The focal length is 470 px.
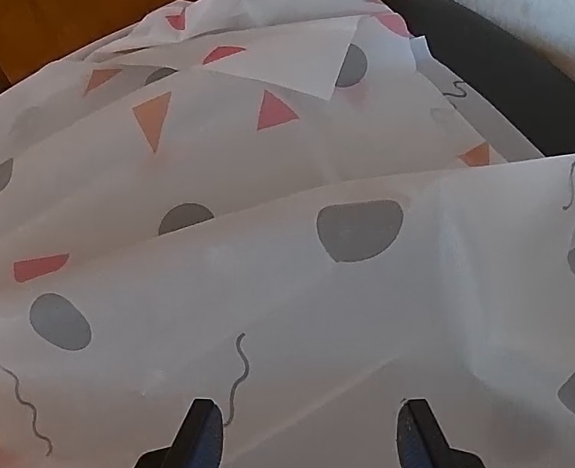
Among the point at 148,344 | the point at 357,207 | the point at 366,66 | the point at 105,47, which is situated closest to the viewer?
the point at 357,207

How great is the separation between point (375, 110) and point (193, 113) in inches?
4.11

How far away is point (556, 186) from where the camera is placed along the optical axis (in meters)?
0.17

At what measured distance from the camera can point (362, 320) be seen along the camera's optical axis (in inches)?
6.84

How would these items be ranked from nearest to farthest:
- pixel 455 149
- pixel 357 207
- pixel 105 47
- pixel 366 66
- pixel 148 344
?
pixel 357 207 → pixel 148 344 → pixel 455 149 → pixel 366 66 → pixel 105 47

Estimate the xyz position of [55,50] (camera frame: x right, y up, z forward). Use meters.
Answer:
(-0.183, 0.149, 0.322)

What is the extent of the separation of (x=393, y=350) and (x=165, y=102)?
185 millimetres

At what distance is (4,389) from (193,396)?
108 millimetres

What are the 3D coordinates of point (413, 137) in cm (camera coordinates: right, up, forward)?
(7.0, 5.5, 25.5)

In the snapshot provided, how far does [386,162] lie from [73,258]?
0.18 m

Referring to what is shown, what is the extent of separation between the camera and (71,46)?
327 millimetres

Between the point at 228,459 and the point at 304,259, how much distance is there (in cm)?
8.4

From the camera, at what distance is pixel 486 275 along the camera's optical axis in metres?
0.15

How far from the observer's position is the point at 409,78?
282mm

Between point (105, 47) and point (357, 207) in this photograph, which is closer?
point (357, 207)

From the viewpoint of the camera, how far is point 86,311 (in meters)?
0.18

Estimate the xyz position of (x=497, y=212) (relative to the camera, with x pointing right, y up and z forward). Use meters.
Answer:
(0.075, 0.009, 0.157)

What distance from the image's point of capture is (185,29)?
29.6 cm

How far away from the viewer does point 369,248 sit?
0.16 m

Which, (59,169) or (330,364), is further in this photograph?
(59,169)

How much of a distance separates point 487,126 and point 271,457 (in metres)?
0.21

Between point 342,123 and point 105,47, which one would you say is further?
point 105,47

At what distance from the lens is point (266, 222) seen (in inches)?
6.65
